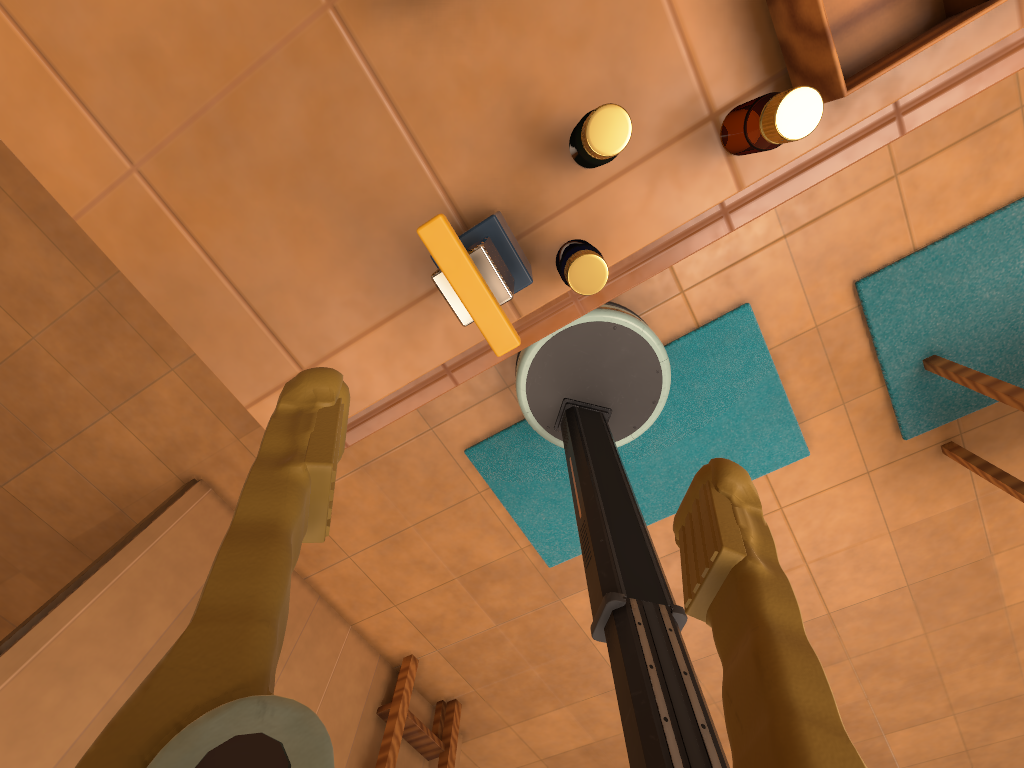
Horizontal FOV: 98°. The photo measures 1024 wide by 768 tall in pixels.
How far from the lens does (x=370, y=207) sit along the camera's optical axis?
36.0 centimetres

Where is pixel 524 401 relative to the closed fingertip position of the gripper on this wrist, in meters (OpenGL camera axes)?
(0.032, -0.027, -1.106)

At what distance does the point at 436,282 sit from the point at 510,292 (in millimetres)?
41

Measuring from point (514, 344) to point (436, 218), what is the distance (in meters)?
0.076

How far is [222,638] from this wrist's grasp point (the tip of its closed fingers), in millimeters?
87

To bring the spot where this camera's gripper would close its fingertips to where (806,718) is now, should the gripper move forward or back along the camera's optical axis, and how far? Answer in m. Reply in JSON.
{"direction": "back", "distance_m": 0.067}

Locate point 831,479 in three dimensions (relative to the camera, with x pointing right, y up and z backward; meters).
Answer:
(1.107, -0.331, -1.552)

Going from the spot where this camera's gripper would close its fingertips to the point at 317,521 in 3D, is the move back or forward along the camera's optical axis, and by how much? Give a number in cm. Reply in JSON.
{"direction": "back", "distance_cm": 3.7}

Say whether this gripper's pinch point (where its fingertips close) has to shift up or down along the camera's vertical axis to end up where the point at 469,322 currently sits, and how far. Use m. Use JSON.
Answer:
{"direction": "up", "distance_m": 0.056}

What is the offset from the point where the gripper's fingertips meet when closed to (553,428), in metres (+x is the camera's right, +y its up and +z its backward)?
(0.115, -0.105, -1.136)

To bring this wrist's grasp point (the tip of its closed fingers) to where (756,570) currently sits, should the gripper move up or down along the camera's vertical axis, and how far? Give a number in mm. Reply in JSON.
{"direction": "down", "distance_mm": 19}

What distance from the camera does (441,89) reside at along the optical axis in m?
0.328

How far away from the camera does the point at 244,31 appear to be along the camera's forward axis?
1.039ft

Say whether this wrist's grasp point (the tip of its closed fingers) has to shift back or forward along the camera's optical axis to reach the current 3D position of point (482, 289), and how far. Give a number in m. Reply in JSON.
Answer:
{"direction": "forward", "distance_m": 0.102}

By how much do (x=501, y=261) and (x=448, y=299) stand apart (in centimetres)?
4.9

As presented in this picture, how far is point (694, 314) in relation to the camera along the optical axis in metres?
1.338

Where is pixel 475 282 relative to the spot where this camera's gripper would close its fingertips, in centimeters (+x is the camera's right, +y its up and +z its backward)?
(-2.2, 7.4, -10.1)

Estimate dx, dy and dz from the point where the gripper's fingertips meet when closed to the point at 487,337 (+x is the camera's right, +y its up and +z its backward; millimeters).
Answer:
(-16, 47, -112)

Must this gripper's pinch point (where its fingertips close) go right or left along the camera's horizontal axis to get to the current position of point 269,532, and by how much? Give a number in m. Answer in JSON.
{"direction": "left", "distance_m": 0.043}

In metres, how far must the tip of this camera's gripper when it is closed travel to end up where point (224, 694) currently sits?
0.091
